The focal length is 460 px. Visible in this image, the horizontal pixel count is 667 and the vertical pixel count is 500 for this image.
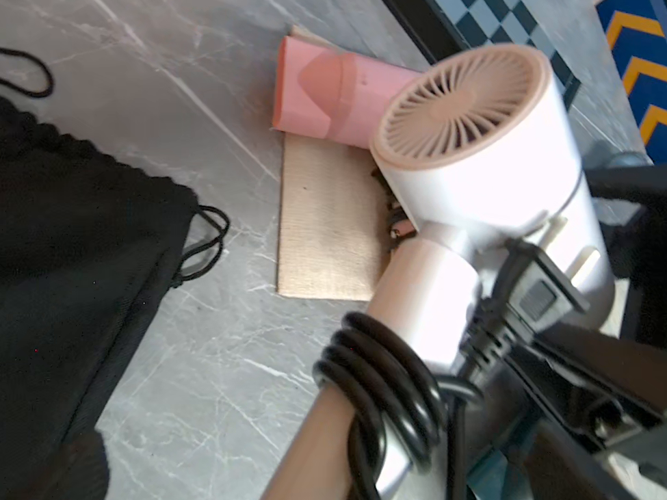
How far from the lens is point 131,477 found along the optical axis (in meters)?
0.261

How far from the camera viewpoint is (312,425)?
13.5cm

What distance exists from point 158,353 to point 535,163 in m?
0.229

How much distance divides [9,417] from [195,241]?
0.128 metres

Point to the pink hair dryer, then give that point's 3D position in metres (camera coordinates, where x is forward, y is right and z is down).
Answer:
(340, 101), at (0.322, 0.004, -0.101)

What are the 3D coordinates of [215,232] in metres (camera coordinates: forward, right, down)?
(0.308, -0.081, -0.012)

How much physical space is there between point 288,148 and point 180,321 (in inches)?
5.61

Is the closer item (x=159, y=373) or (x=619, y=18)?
(x=159, y=373)

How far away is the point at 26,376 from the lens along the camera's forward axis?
221 mm

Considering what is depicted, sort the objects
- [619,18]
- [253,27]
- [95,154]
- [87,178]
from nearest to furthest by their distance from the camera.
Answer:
[87,178], [95,154], [253,27], [619,18]

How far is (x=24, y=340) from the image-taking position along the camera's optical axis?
0.223 m

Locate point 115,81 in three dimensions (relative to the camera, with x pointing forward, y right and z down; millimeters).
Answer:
(291, -146, -106)

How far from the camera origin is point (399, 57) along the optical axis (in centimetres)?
44.4

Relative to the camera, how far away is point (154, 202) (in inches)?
9.39

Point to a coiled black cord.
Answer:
(387, 405)

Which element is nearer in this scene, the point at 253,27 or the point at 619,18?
the point at 253,27

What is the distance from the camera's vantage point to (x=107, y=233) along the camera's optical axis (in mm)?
234

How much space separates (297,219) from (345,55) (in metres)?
0.118

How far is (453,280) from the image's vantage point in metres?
0.152
